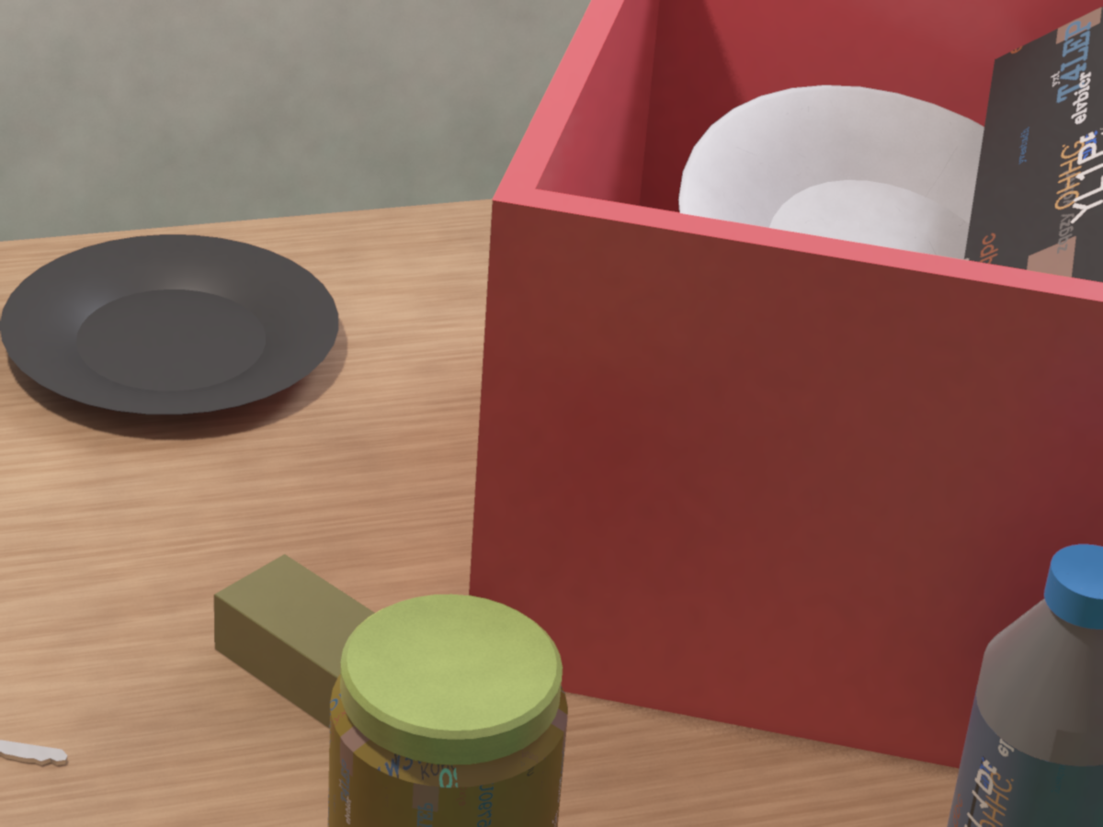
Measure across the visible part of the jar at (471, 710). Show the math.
Physical span ≈ 8.0 cm
Opposite edges: (330, 710), (567, 710)
Span in the image = 567 - 330 = 237 px
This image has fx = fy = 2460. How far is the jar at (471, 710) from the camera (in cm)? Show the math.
Distance from the camera = focal length × physical span / span in the image = 2460 × 8.0 / 237 = 83.0 cm
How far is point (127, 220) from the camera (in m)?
1.504
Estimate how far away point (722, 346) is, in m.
0.889
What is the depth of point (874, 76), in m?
1.132
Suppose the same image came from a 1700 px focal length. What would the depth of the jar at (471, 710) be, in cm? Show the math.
Distance from the camera = focal length × physical span / span in the image = 1700 × 8.0 / 237 = 57.4 cm
